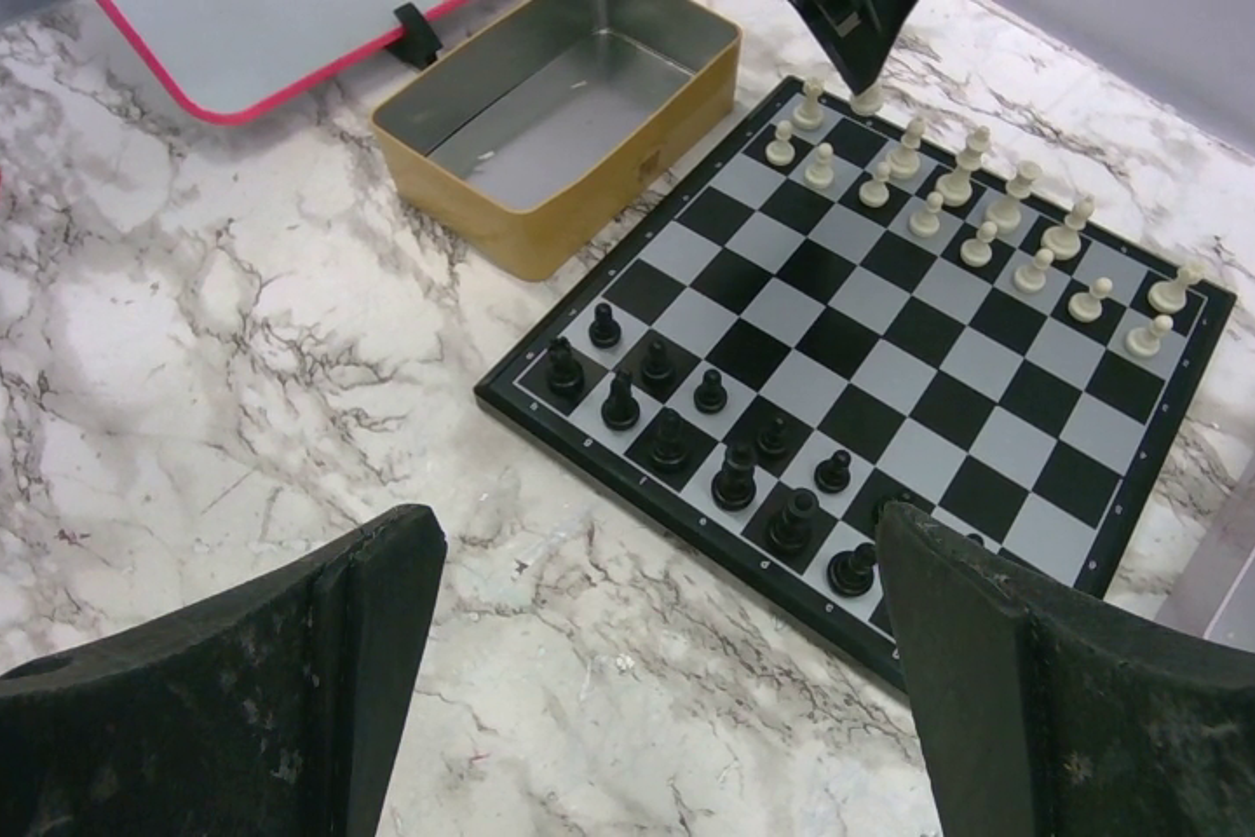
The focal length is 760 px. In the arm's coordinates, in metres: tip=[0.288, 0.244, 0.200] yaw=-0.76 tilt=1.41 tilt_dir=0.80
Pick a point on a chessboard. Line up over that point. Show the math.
Chessboard: at (799, 367)
Going straight down, the gripper lands at: (649, 700)
Error right in the image ≈ 0.070 m
Error up in the image ≈ 0.150 m
Image right, in the arm's axes = (cos(yaw), sin(yaw)) = (cos(-0.76), sin(-0.76)) = (0.725, -0.689)
Image up, in the arm's axes = (-sin(yaw), cos(yaw)) = (0.689, 0.725)
Move = error right · image right + error up · image up = 0.070 · (0.725, -0.689) + 0.150 · (0.689, 0.725) = (0.154, 0.061) m
New position = tip + move = (0.288, 0.244) + (0.154, 0.061) = (0.442, 0.305) m
Length of the move = √(0.154² + 0.061²) = 0.166 m
Lined up before moving (within 0.02 m)? 0.166 ≥ 0.02, so no
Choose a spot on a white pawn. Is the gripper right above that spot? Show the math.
White pawn: at (1086, 306)
Going straight down, the gripper lands at: (649, 700)
Error right in the image ≈ 0.219 m
Error up in the image ≈ 0.185 m
Image right, in the arm's axes = (cos(yaw), sin(yaw)) = (cos(-0.76), sin(-0.76)) = (0.725, -0.689)
Image up, in the arm's axes = (-sin(yaw), cos(yaw)) = (0.689, 0.725)
Move = error right · image right + error up · image up = 0.219 · (0.725, -0.689) + 0.185 · (0.689, 0.725) = (0.286, -0.017) m
New position = tip + move = (0.288, 0.244) + (0.286, -0.017) = (0.574, 0.227) m
Length of the move = √(0.286² + (-0.017)²) = 0.287 m
Lined up (within 0.02 m)? 0.287 ≥ 0.02, so no
